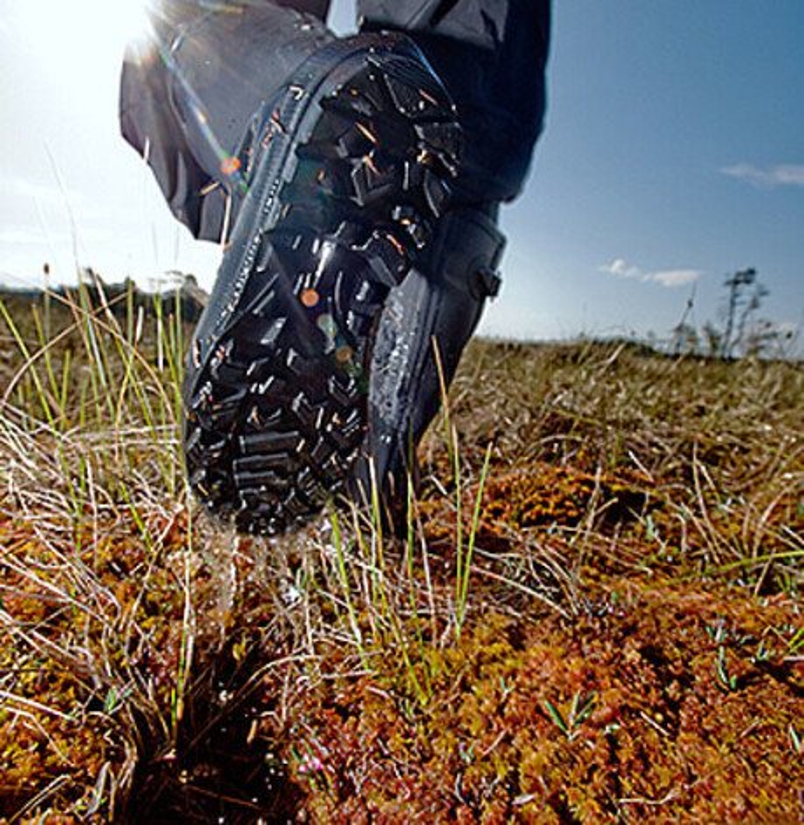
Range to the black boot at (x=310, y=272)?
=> 0.436 meters.
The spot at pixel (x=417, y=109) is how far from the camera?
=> 0.429 meters.
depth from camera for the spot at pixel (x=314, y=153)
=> 0.416 meters.
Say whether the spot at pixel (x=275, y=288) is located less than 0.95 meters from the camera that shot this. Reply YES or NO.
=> YES.
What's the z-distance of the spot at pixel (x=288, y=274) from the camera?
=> 0.430 meters.
